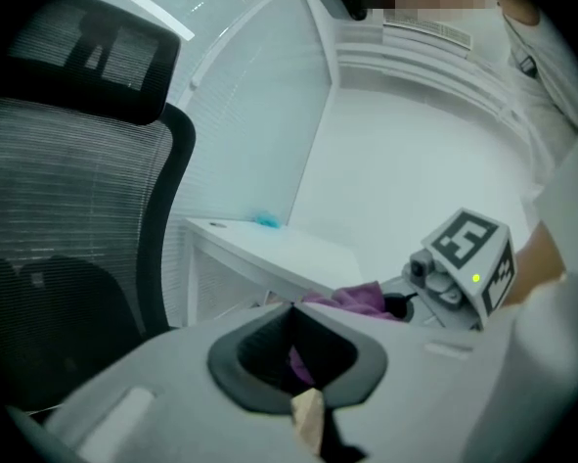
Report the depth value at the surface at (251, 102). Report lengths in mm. 549 mm
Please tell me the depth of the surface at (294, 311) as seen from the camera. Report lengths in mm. 99 mm
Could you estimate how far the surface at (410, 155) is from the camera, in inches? 45.0 in
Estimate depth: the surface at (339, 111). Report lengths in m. 1.337 m
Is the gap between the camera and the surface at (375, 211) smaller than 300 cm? Yes
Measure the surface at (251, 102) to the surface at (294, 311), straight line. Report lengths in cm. 82.2 cm
